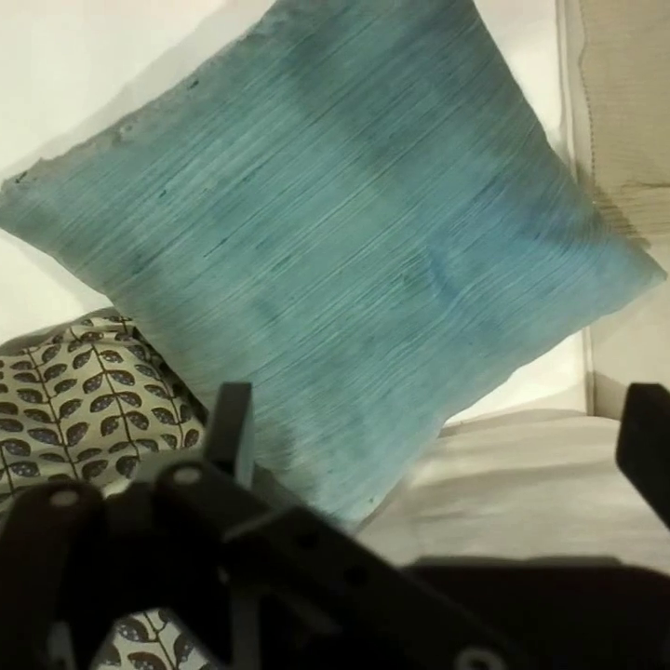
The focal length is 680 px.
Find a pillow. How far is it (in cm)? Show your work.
Location: (326, 215)
Endpoints: (168, 362), (515, 84)
Size in pixels = √((515 − 168)² + (362 − 84)²) = 445 px
Physical size ≈ 33.3 cm
Depth = focal length × physical size / size in pixels = 680 × 33.3 / 445 = 50.9 cm
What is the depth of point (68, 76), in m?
0.501
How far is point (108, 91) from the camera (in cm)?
51.0
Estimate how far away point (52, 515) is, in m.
0.102
